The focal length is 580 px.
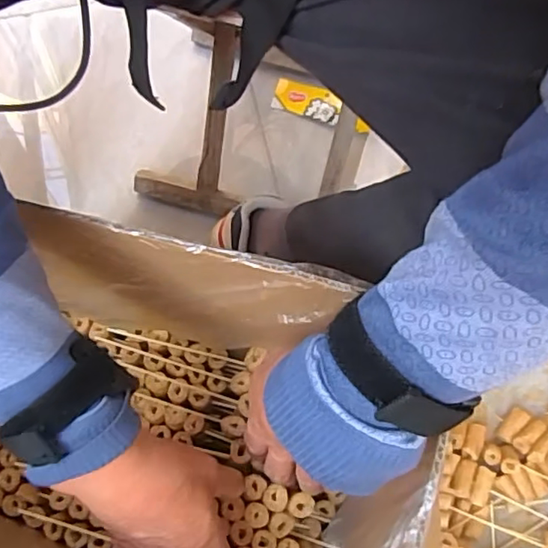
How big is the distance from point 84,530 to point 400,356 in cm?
32.5

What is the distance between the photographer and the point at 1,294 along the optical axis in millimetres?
271

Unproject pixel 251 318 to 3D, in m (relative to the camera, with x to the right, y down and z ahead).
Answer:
(-0.016, 0.032, 0.376)

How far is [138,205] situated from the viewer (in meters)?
0.738

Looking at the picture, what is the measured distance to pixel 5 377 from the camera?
274mm

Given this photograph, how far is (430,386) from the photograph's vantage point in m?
0.243

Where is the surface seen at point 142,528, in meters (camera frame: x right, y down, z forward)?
(-0.079, 0.153, 0.321)

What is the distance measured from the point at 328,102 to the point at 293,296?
1.638ft

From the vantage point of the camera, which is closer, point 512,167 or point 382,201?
point 512,167

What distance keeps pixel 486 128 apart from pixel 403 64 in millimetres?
64

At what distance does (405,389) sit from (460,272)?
0.054 metres

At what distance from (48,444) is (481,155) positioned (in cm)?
26.6

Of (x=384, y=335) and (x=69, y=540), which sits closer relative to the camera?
(x=384, y=335)

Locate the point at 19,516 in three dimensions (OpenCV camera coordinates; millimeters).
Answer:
(-218, 208, 452)

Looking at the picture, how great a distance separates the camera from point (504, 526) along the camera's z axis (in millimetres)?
588

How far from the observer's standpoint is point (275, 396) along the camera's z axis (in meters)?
0.297

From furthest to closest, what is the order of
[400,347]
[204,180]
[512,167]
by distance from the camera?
[204,180]
[400,347]
[512,167]

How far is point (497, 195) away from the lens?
0.209 metres

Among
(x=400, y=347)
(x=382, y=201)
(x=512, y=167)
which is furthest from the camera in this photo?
(x=382, y=201)

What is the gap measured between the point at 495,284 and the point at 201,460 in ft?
0.724

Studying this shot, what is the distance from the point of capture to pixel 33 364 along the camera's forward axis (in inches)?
10.96

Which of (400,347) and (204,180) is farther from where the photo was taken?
(204,180)

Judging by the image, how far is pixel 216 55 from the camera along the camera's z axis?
63.5 centimetres
